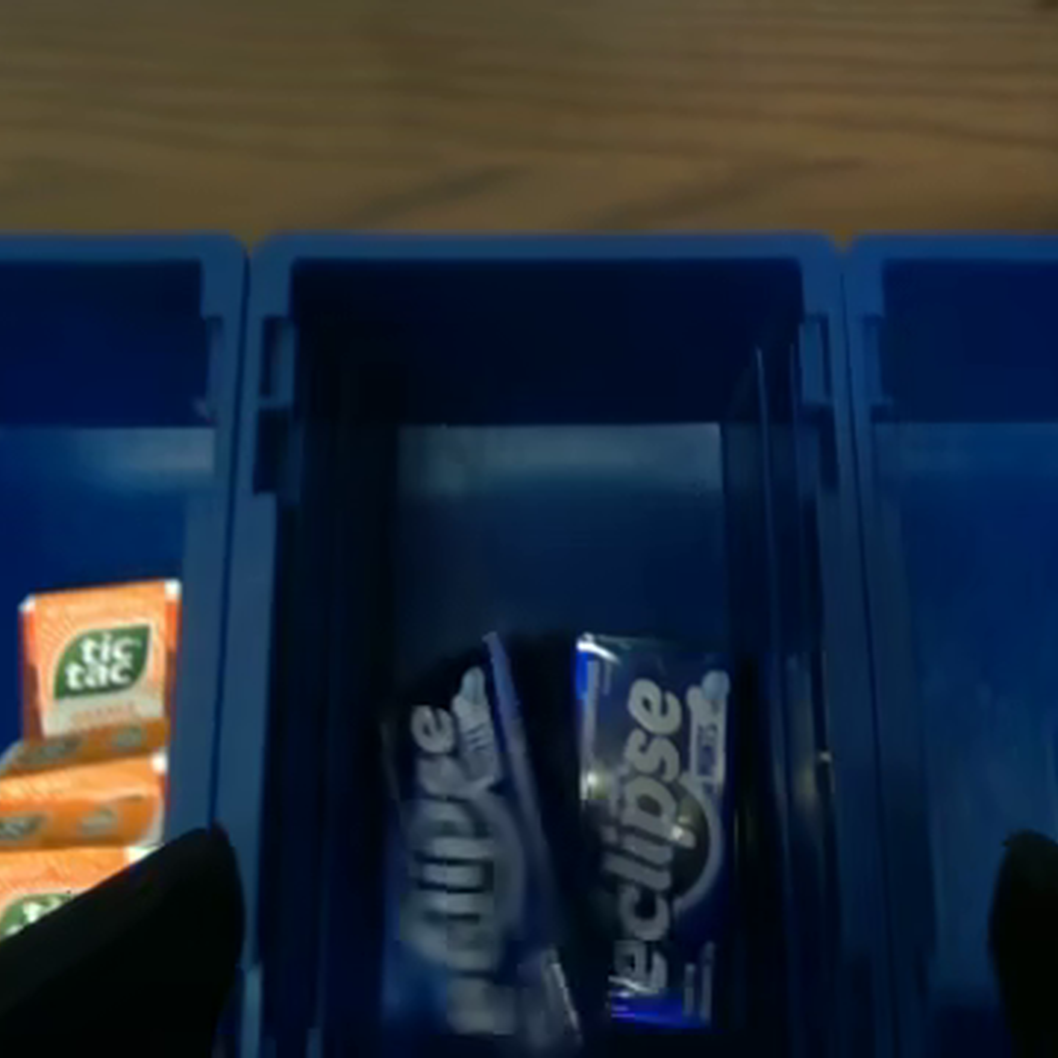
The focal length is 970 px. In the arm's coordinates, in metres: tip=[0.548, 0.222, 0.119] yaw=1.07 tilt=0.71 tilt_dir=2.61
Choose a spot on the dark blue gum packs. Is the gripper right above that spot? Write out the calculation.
Dark blue gum packs: pixel (650, 777)
Where the gripper would land: (617, 790)
Offset right in the image ≈ 0.007 m
Offset up in the image ≈ 0.002 m
Image right, in the arm's axes = (cos(yaw), sin(yaw)) = (cos(1.07), sin(1.07)) = (0.480, 0.877)
Image up, in the arm's axes = (-sin(yaw), cos(yaw)) = (-0.877, 0.480)
Move = offset right · image right + offset up · image up = 0.007 · (0.480, 0.877) + 0.002 · (-0.877, 0.480) = (0.002, 0.007) m
Target = tip + move = (0.548, 0.222) + (0.002, 0.007) = (0.550, 0.229) m
Distance to move = √(0.002² + 0.007²) = 0.007 m
Lined up (within 0.02 m)? 0.007 < 0.02, so yes
